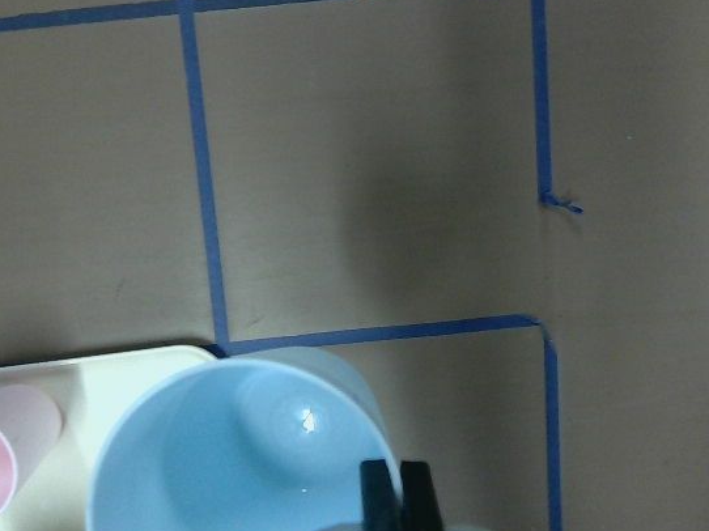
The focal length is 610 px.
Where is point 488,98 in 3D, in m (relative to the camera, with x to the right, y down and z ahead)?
(0.093, -0.116, 0.424)

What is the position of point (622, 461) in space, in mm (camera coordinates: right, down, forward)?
(203, 149, 456)

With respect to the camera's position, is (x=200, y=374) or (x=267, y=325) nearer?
(x=200, y=374)

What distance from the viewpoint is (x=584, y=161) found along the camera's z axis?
1.409 ft

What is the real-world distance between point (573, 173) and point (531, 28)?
4.08 inches

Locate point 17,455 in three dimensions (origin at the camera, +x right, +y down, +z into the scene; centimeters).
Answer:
(-20.4, 11.5, 36.5)

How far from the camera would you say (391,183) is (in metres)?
0.429

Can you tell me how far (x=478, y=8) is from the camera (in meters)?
0.417

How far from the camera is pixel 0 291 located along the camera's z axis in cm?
43.2

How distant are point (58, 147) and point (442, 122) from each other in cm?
26.7

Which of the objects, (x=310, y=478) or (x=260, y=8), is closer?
(x=310, y=478)

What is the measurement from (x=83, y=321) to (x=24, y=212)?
0.281 feet

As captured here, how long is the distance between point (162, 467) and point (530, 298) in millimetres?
321

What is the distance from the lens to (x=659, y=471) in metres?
0.458

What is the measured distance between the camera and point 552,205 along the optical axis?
0.433 metres

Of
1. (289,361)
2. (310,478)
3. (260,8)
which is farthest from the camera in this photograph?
(260,8)

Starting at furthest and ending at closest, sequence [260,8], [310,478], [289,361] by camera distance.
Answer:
[260,8], [310,478], [289,361]

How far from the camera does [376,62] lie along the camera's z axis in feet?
1.376

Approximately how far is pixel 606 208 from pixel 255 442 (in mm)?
322

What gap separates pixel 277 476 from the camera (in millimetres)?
221

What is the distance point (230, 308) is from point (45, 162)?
0.532 ft

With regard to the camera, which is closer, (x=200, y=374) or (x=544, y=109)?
(x=200, y=374)

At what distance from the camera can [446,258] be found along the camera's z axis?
1.429 feet
